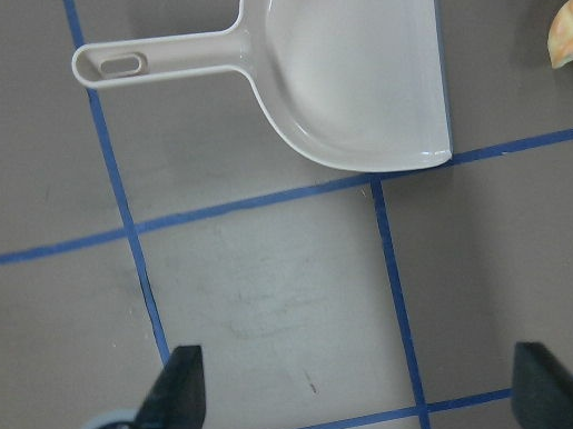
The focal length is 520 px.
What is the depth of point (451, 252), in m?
0.491
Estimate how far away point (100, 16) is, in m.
0.465
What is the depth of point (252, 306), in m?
0.507
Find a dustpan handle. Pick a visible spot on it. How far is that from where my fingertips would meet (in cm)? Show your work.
Where the fingertips would meet: at (357, 346), depth ≈ 15.9 cm
Dustpan handle: at (102, 66), depth ≈ 39.4 cm
Ahead = object depth − fingertip depth = 39.4 − 15.9 = 23.5 cm
Right of the fingertips ≈ -17.6 cm
Down from the fingertips ≈ -15.6 cm
Straight-line distance = √(ahead² + right² + down²) = √(23.5² + (-17.6)² + (-15.6)²) = 33.2 cm
